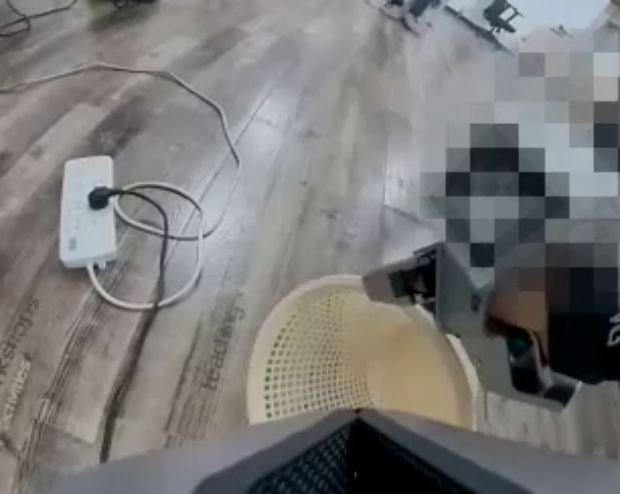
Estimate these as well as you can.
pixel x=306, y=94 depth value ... 94 centimeters.
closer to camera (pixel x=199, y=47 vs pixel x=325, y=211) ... Pixel x=325, y=211.
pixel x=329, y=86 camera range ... 102 centimeters.
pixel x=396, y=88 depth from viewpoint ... 124 centimeters.
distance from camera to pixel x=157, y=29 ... 87 centimeters.
